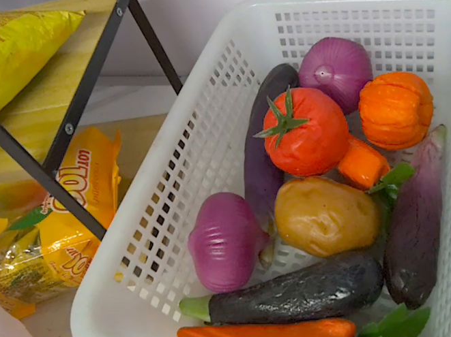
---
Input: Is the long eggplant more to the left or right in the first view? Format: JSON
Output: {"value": "right"}
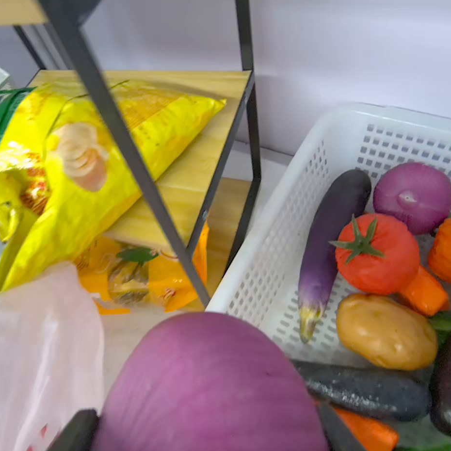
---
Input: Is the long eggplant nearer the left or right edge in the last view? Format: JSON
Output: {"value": "right"}
